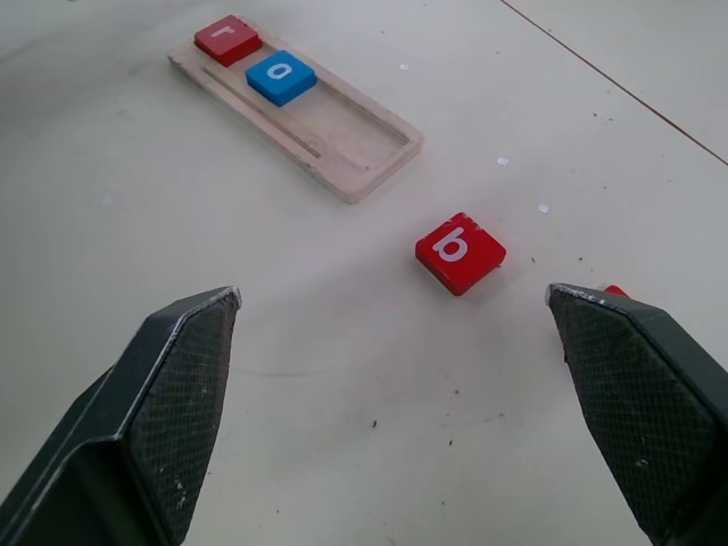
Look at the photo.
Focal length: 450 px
- What's the camera's distance to pixel 365,332? Roughly is fine.
- 168 millimetres
- Pixel 386,196 and pixel 396,371: which is further from the camera?
- pixel 386,196
- How far is it from pixel 305,400 over to pixel 302,179? Roughly is fine.
- 104 millimetres
- Is pixel 305,400 further away from the camera than pixel 216,104?
- no
- How far is it from pixel 495,208 over to pixel 216,104? Roughly is fine.
- 155 millimetres
